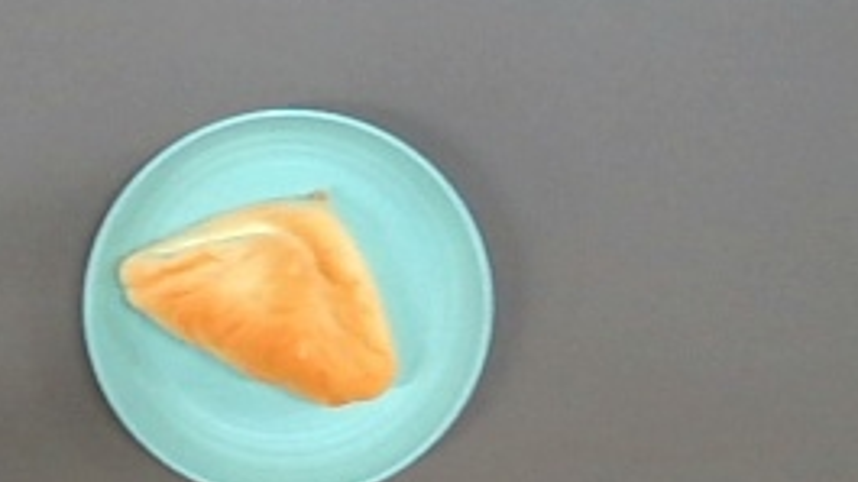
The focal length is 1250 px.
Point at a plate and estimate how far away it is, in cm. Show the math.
Position in the image: (225, 428)
Opposite edges: (85, 305), (490, 305)
Apparent size = 490 - 85 = 405 px
Actual size ≈ 20.1 cm
Distance = focal length × actual size / apparent size = 1250 × 20.1 / 405 = 62.0 cm
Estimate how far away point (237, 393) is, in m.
0.631
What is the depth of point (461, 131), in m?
0.619
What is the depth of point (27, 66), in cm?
61.5
